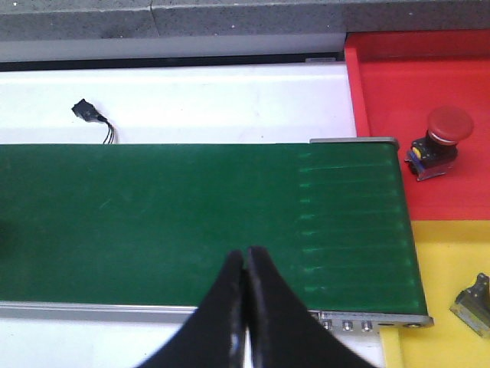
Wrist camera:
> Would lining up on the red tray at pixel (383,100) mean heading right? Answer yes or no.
yes
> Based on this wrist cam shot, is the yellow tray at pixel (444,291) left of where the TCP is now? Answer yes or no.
no
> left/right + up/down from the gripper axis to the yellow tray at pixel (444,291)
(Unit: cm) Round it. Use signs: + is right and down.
[17, 14]
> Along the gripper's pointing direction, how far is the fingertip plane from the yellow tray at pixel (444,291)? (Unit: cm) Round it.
17
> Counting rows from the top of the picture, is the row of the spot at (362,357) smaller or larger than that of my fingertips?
larger
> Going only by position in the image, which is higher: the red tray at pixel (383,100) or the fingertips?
the red tray at pixel (383,100)
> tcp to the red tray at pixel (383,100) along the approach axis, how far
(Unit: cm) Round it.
34
